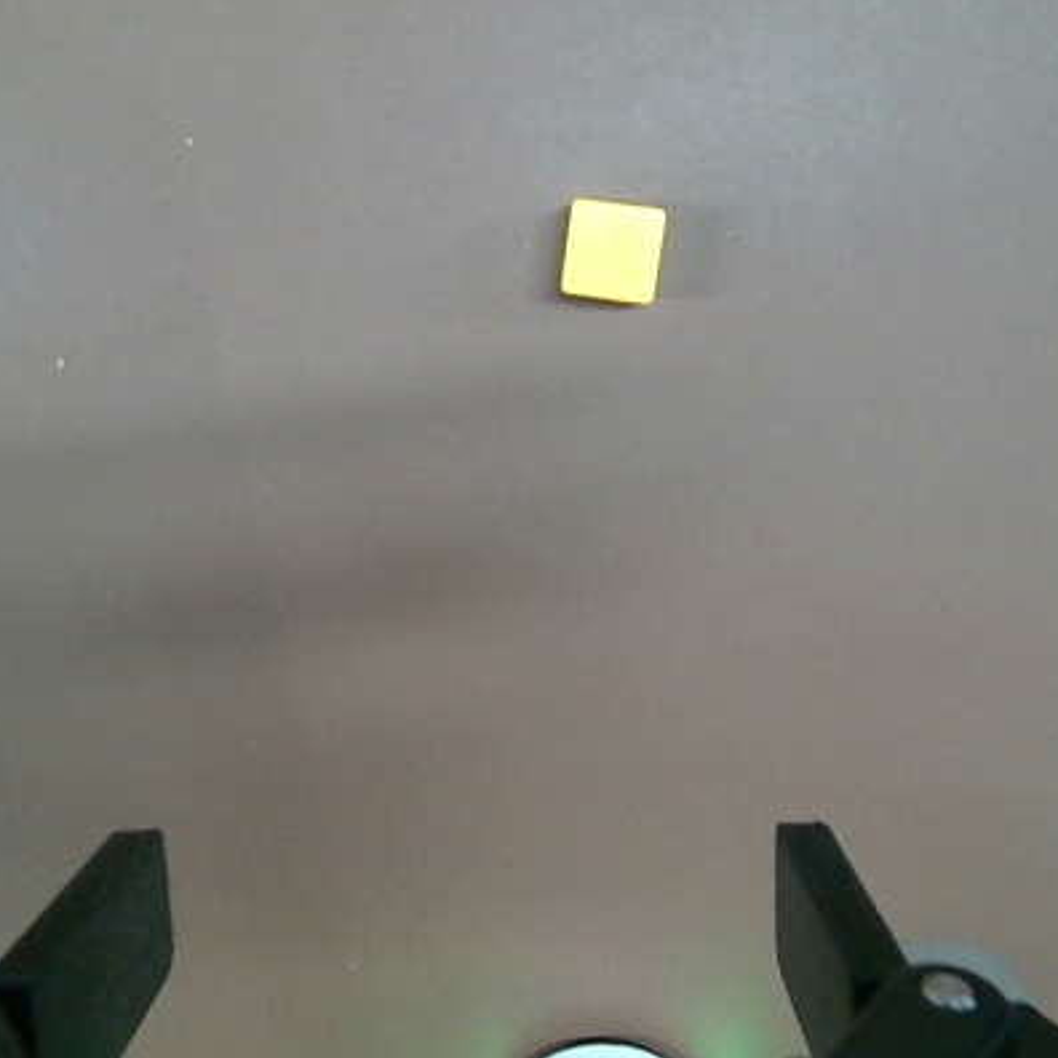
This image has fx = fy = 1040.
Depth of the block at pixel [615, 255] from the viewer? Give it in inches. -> 22.2 in.
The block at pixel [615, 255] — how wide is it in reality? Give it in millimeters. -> 53 mm.
